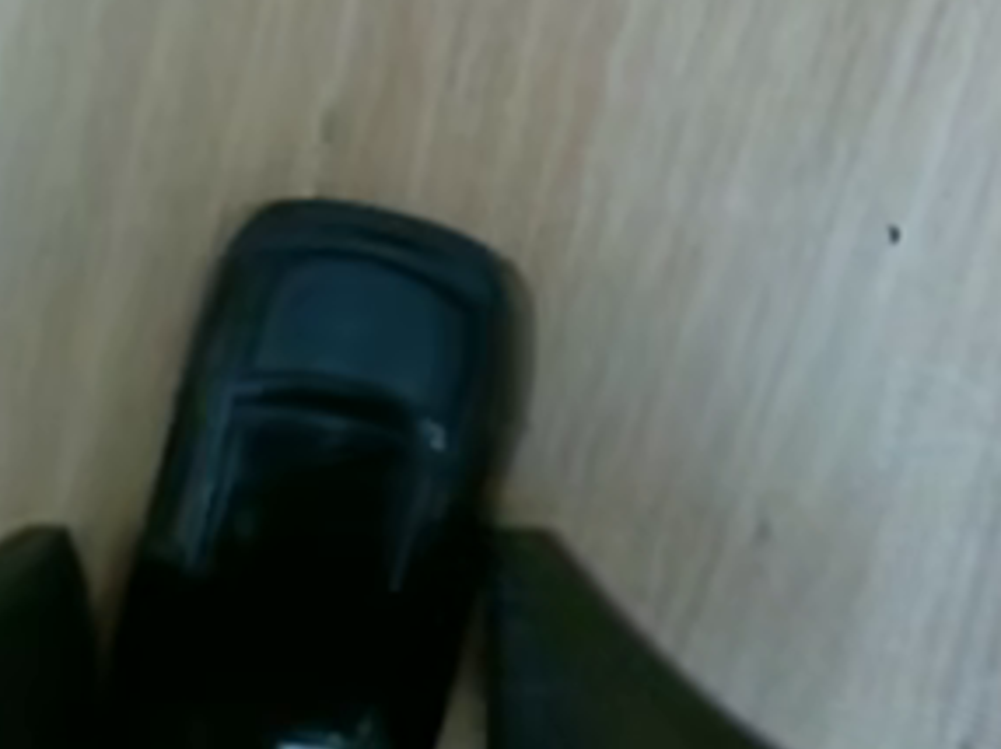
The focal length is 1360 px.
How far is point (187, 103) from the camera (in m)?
0.12
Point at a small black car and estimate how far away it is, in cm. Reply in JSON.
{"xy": [316, 484], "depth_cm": 10.8}
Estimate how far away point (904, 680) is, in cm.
12.7
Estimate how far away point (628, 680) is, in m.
0.09
